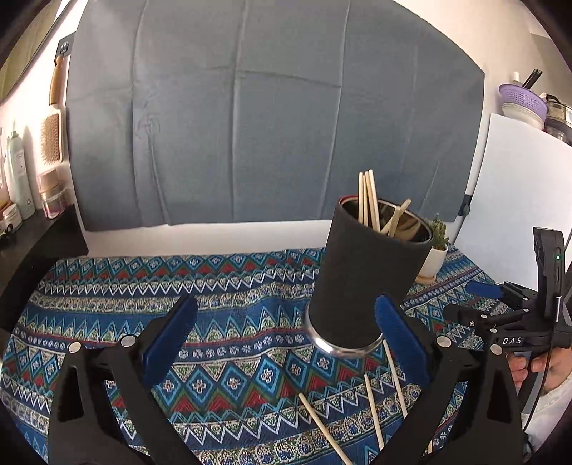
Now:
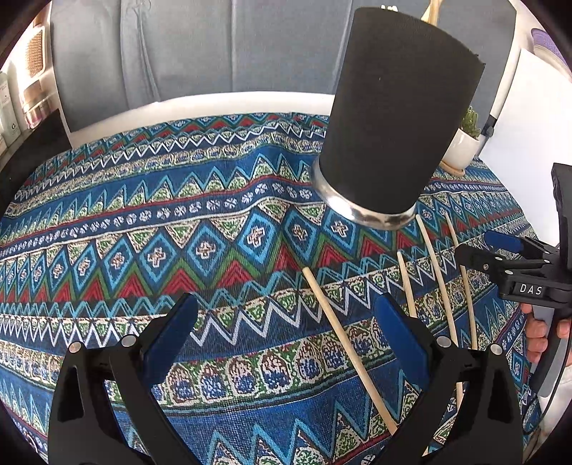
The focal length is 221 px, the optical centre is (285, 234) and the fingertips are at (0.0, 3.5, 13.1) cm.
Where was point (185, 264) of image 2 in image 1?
[221, 392]
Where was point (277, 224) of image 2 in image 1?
[280, 367]
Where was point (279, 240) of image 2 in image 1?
[282, 378]
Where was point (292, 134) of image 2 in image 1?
[287, 280]
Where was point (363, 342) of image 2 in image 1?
[338, 432]
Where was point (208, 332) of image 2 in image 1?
[242, 432]
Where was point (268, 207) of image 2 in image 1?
[274, 356]
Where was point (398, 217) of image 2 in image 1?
[367, 347]
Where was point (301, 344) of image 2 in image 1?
[299, 436]
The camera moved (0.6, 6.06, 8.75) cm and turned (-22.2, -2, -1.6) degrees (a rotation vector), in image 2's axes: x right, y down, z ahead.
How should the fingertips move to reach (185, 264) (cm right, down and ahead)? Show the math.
Same point in image 1: (221, 392)
Lens distortion: too large to triangulate
Depth ≈ 13.7 cm
Right of the camera ≈ -6.8 cm
Down from the camera ≈ 2.0 cm
From the fingertips = (right, down, depth) - fingertips = (-6.8, 2.0, 13.7) - (0.0, 3.5, 13.1) = (-6.8, -1.5, 0.6) cm
Between the fingers? no
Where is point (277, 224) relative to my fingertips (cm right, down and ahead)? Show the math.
Same point in image 1: (280, 367)
Lens distortion: too large to triangulate
Depth ≈ 15.5 cm
Right of the camera = (x - centre x) * depth / focal length = (277 - 285) * 15.5 / 221 = -0.6 cm
Down from the camera = (y - centre y) * depth / focal length = (224 - 234) * 15.5 / 221 = -0.7 cm
From the fingertips = (right, down, depth) - fingertips = (-0.6, -0.7, 15.5) - (0.0, 3.5, 13.1) = (-0.6, -4.2, 2.4) cm
Between the fingers? no
